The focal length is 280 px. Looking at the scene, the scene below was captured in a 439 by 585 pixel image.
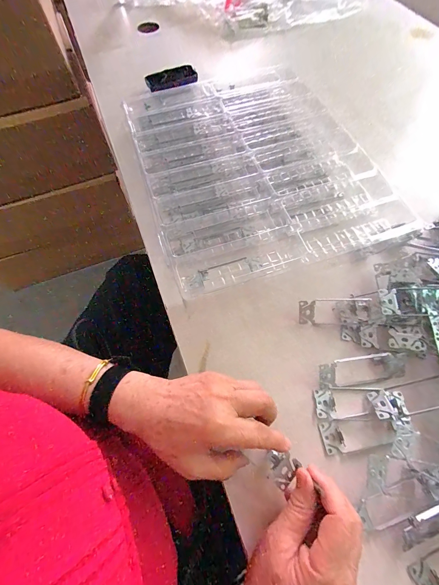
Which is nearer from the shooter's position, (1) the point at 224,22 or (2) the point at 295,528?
(2) the point at 295,528

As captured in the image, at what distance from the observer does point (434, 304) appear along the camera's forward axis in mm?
343

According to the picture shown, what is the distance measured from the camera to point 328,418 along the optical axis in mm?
322

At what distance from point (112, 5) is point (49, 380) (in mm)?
1038

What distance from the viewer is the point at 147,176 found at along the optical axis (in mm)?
431

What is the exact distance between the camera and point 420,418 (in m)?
0.324

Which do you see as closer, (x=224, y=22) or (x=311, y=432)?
(x=311, y=432)

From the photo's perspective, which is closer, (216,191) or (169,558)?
(169,558)

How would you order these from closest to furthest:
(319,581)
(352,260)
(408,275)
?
(319,581) → (408,275) → (352,260)

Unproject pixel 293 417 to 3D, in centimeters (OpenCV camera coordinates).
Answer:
(8.7, 14.6, 32.3)

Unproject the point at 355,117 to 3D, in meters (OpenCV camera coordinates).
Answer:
(0.267, -0.342, 0.541)

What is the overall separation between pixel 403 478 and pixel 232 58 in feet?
2.940

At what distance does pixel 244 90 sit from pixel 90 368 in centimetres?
56.8

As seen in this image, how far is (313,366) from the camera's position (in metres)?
0.352

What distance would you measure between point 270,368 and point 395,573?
0.217 metres

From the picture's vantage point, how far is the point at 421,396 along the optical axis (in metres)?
0.335

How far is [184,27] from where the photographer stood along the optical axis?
757 mm

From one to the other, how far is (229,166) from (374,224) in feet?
0.791

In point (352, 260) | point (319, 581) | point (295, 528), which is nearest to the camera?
point (319, 581)

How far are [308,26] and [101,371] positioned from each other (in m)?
0.887

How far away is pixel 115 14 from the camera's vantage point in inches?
31.81

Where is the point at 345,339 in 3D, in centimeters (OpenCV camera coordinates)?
(16.6, 6.2, 36.3)

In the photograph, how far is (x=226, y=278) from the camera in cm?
37.5
